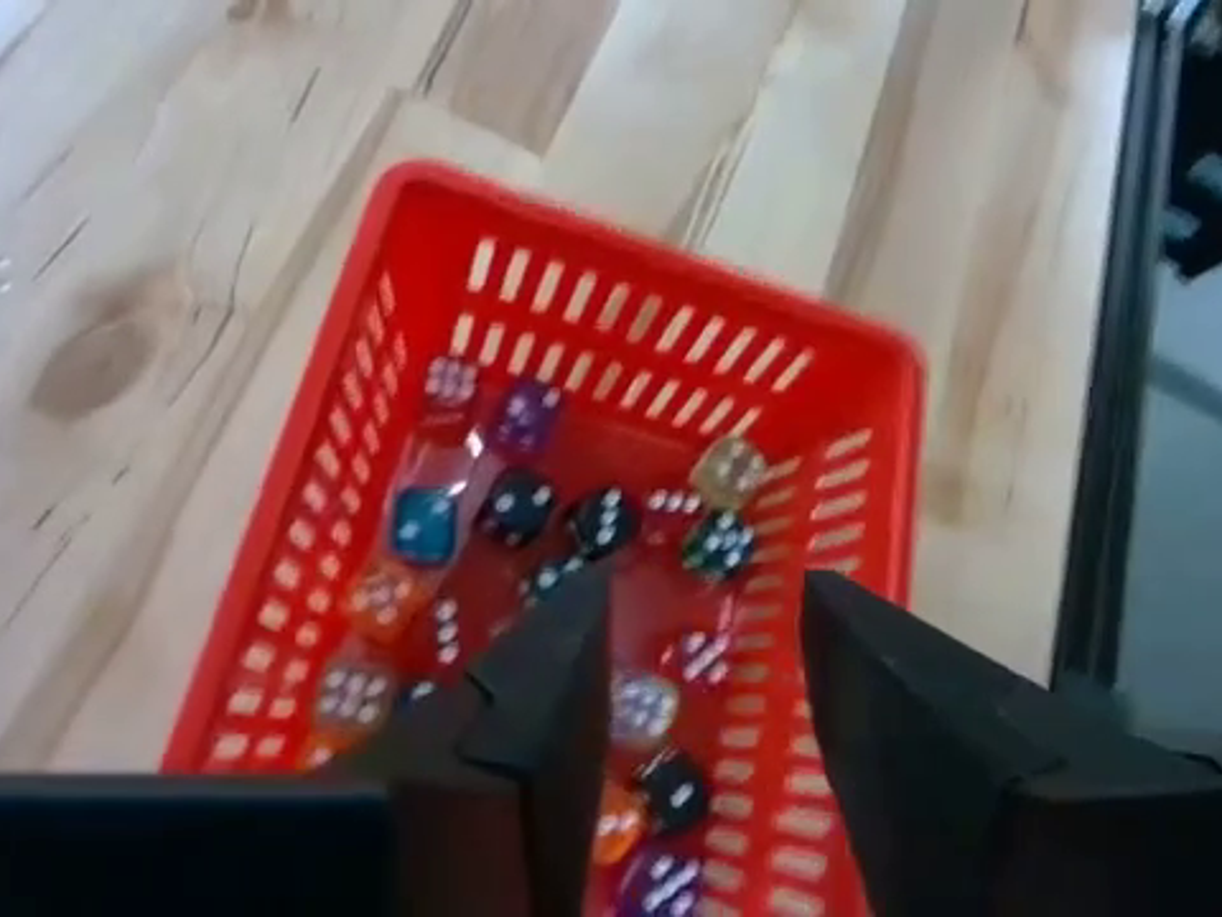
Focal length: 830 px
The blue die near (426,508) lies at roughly 17.8 cm from the camera.
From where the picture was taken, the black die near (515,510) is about 18.3 cm away.
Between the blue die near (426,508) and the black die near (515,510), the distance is 1.9 cm.
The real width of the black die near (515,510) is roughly 1.4 cm.
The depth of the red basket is 18.3 cm.
